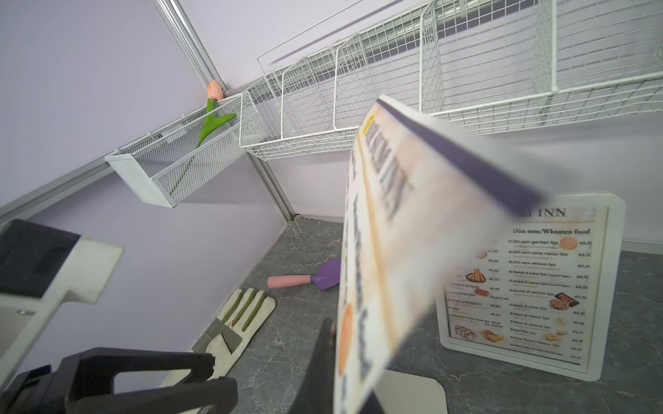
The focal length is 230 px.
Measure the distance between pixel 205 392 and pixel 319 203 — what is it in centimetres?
57.9

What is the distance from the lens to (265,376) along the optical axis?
41.3cm

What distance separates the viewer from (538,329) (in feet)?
0.91

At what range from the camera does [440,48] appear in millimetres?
357

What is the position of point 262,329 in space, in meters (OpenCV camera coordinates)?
(-0.150, 0.254, 0.492)

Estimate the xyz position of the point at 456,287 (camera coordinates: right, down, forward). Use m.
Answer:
(0.162, 0.105, 0.305)

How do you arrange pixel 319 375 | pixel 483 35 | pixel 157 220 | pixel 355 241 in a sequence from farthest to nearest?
pixel 157 220
pixel 483 35
pixel 355 241
pixel 319 375

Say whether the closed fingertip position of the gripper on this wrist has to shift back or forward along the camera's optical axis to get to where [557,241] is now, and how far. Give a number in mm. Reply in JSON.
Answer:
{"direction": "forward", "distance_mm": 142}

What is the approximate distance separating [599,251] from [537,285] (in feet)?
0.21

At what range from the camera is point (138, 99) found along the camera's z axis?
49.2 cm

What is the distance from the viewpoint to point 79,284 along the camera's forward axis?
115 millimetres

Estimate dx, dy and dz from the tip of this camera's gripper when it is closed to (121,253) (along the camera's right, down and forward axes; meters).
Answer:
(-0.120, -0.023, 0.035)

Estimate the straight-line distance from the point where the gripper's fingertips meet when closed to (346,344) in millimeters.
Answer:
28

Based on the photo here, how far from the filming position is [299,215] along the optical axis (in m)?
0.80

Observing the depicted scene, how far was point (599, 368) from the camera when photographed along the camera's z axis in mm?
262

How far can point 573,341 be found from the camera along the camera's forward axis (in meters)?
0.27

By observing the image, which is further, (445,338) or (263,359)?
(263,359)

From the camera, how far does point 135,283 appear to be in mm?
484

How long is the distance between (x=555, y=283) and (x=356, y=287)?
299mm

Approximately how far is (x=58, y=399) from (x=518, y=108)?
1.260 feet

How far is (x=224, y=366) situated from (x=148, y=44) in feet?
2.15

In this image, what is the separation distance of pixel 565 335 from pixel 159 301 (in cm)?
70.2

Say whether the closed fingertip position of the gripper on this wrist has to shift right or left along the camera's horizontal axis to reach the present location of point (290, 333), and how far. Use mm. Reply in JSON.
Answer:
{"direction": "left", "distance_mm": 86}

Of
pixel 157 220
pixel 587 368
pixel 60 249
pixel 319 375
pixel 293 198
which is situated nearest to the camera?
pixel 319 375

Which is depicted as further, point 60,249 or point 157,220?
point 157,220

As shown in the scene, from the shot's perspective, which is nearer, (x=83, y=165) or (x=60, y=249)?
(x=60, y=249)

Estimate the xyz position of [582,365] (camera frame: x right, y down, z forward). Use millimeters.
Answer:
(290, 179, 270)
